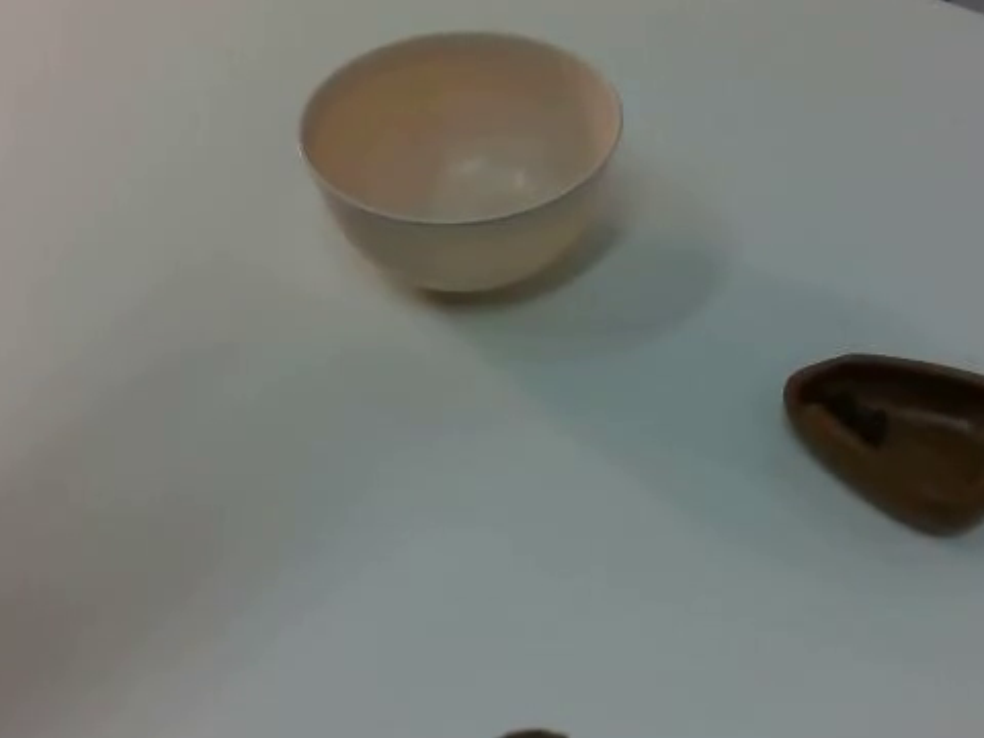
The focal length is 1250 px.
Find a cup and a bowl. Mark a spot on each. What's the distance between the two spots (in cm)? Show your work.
Cup: pixel (909, 439), depth ≈ 50.9 cm
Bowl: pixel (462, 154), depth ≈ 63.0 cm
Gap in the image plane ≈ 23.7 cm
Depth gap = 63.0 - 50.9 = 12.1 cm
Total distance = sqrt(gap in the image plane^2 + depth gap^2) = sqrt(23.7^2 + 12.1^2) = 26.6 cm
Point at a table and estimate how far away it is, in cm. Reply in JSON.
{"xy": [99, 728], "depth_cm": 43.9}
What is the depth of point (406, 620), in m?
0.47
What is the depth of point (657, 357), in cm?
55.6
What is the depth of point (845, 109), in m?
0.68
